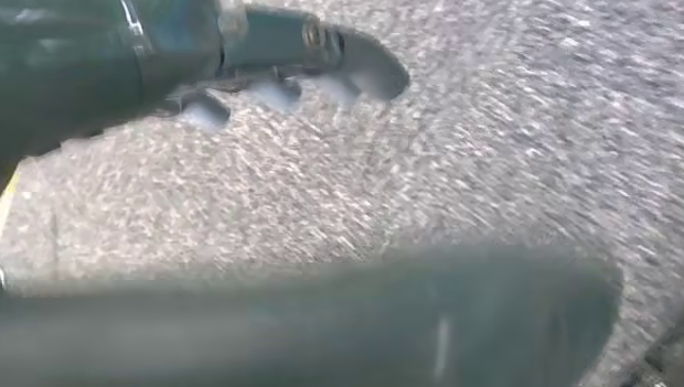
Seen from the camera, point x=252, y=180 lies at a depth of 33 cm.
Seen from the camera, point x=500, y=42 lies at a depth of 24 cm.
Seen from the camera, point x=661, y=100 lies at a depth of 21 cm.
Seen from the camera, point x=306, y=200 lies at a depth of 31 cm.
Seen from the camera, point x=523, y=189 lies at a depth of 23 cm.
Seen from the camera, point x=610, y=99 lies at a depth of 21 cm.
